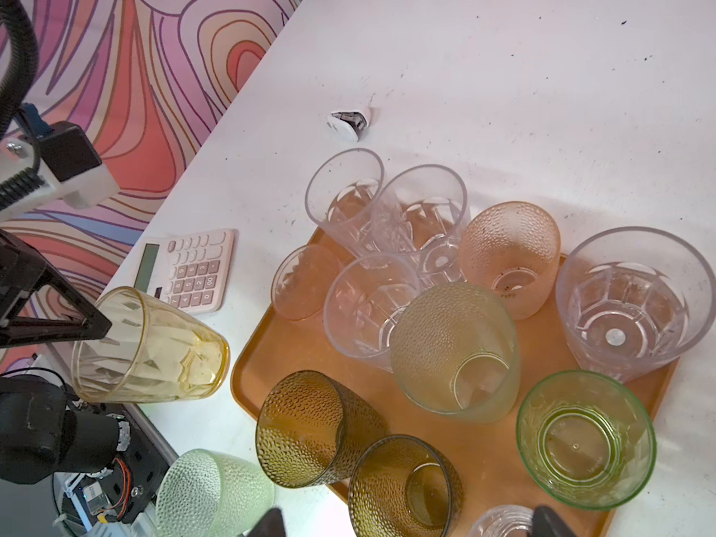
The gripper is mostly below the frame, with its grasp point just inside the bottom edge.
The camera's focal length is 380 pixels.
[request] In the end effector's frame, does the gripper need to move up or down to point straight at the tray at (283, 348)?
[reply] Down
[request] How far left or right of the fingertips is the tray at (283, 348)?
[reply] Left by 12.7 cm
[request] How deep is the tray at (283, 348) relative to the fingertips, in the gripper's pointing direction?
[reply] Approximately 30.2 cm
